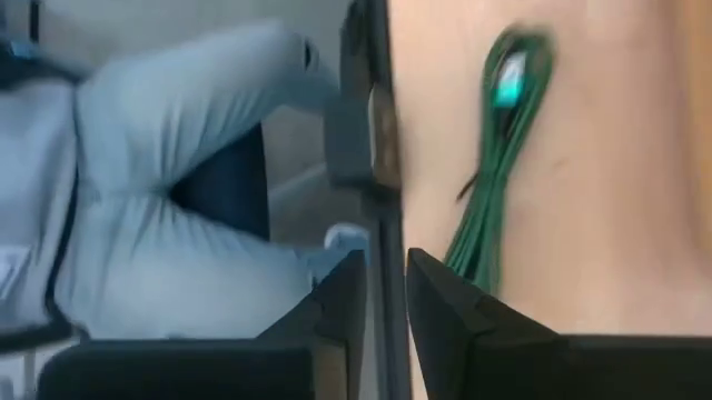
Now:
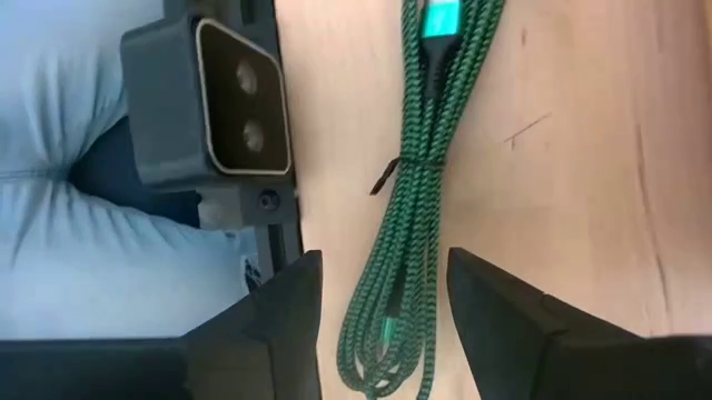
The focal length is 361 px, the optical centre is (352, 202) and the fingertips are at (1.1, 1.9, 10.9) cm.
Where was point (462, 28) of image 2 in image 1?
[520, 101]
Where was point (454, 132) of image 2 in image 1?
[514, 162]
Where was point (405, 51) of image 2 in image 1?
[483, 110]
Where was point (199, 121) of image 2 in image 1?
[368, 153]
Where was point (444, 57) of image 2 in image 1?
[508, 117]
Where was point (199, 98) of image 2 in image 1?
[368, 140]
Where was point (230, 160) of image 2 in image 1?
[379, 176]
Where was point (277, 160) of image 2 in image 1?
[396, 173]
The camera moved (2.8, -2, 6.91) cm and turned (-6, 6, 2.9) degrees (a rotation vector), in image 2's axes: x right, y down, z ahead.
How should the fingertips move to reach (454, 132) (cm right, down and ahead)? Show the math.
Match in image 1: (514, 162)
Lens distortion: small
Without the rotation = (514, 162) rotated by (6, -6, -2.9) degrees = (470, 118)
Disparity in x = 470 - 454 = 16 px
Pixels from centre = 470 - 352 = 118 px
Depth = (focal length · move right - pixels from centre · move ahead) / disparity = (361 · 2.8 - 118 · 6.91) / 16 = (1010.8 - 815.38) / 16 = 195.42 / 16 = 12.2 cm
Right of the camera = (x - centre x) · depth / focal length = (454 - 352) · 12.2 / 361 = 3.4 cm
Down from the camera = (y - centre y) · depth / focal length = (132 - 202) · 12.2 / 361 = -2.4 cm
Offset = (right, down, depth) - fingertips = (3.4, -2.4, 12.2) - (1.1, 1.9, 10.9) = (2.3, -4.3, 1.3) cm
Is that point where the fingertips would close? no
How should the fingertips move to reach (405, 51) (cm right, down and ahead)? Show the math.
Match in image 1: (483, 110)
Lens distortion: small
Without the rotation = (483, 110) rotated by (6, -6, -2.9) degrees = (439, 66)
Disparity in x = 439 - 405 = 34 px
Pixels from centre = 439 - 352 = 87 px
Depth = (focal length · move right - pixels from centre · move ahead) / disparity = (361 · 2.8 - 87 · 6.91) / 34 = (1010.8 - 601.17) / 34 = 409.63 / 34 = 12.0 cm
Right of the camera = (x - centre x) · depth / focal length = (405 - 352) · 12.0 / 361 = 1.8 cm
Down from the camera = (y - centre y) · depth / focal length = (51 - 202) · 12.0 / 361 = -5.0 cm
Offset = (right, down, depth) - fingertips = (1.8, -5.0, 12.0) - (1.1, 1.9, 10.9) = (0.7, -6.9, 1.1) cm
Is that point where the fingertips would close? no
